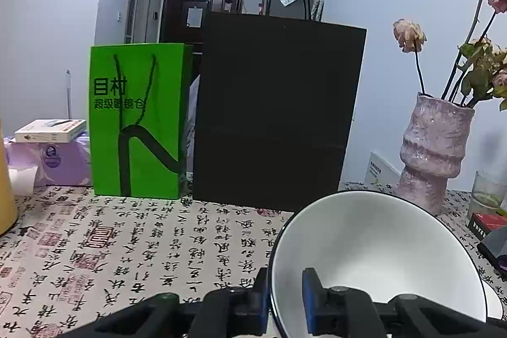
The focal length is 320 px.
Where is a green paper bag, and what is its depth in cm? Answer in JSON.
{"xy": [138, 84], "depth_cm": 46.8}
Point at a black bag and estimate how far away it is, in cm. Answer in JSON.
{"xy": [279, 81], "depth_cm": 48.7}
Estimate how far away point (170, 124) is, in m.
0.508
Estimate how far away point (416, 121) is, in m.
0.594
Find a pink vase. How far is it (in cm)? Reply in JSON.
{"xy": [436, 136], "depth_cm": 56.6}
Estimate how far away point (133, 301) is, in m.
0.324
